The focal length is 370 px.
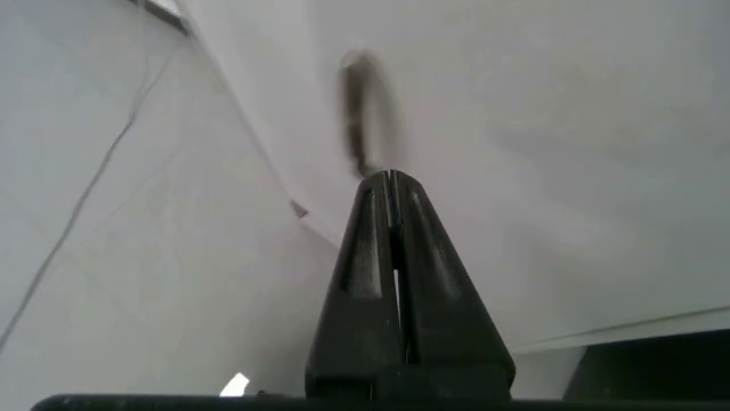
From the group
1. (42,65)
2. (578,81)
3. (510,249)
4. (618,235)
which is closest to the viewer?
(578,81)

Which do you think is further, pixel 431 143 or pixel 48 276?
pixel 48 276

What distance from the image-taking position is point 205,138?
1155 millimetres

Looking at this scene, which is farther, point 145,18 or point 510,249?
point 145,18

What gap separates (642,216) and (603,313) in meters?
0.18

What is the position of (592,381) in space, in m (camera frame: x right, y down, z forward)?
(0.444, 0.352, 0.721)

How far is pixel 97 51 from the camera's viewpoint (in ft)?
4.40

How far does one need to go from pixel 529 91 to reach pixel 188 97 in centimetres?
124.0

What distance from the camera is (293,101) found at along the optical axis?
438 mm

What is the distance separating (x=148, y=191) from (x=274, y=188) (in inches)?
15.00

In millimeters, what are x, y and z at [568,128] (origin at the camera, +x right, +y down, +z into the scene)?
(123, -43, 225)

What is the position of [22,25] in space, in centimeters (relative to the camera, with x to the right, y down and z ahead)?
(-126.4, -64.4, 139.5)

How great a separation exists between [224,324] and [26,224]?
0.67 meters

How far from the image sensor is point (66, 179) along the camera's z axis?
3.734 ft

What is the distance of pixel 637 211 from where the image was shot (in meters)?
0.25

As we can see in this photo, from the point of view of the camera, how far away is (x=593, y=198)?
26.1cm

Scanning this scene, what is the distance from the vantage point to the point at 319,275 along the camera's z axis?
0.96 m

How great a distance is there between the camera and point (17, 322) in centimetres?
96.2

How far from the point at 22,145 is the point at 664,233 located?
62.51 inches

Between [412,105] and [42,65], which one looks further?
[42,65]

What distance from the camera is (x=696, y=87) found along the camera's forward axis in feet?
0.56

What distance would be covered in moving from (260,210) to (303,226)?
135 millimetres

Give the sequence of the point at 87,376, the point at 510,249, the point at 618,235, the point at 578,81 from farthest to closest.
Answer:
the point at 87,376 > the point at 510,249 > the point at 618,235 > the point at 578,81
